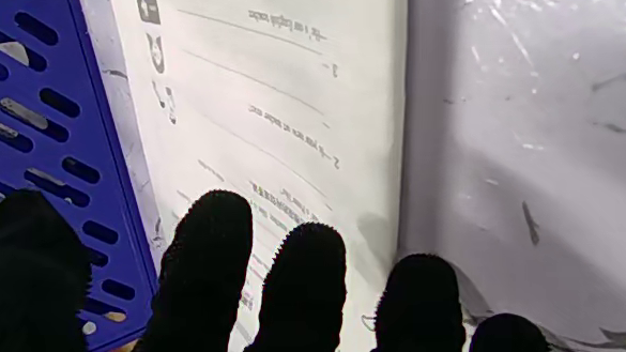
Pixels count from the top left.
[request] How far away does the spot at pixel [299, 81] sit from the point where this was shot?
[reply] ~18.0 centimeters.
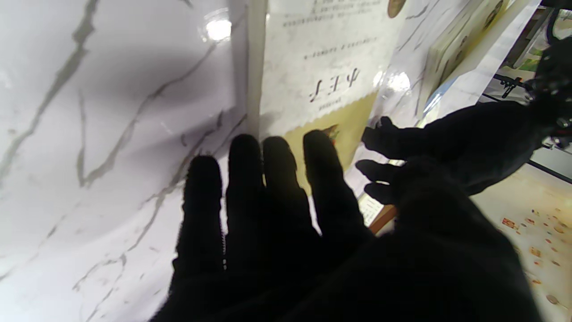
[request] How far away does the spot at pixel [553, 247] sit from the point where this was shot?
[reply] ~59.7 centimeters.
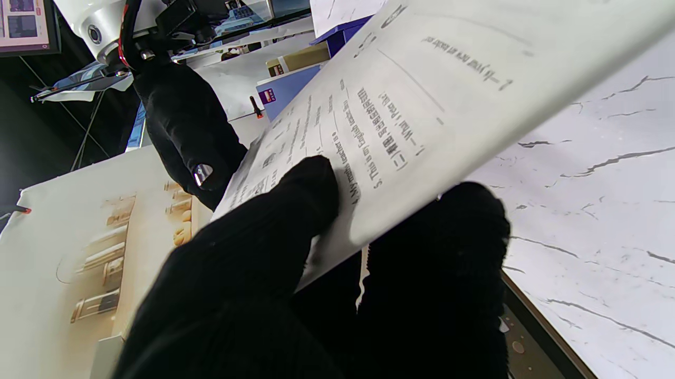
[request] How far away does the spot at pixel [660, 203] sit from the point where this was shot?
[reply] ~20.6 centimeters.
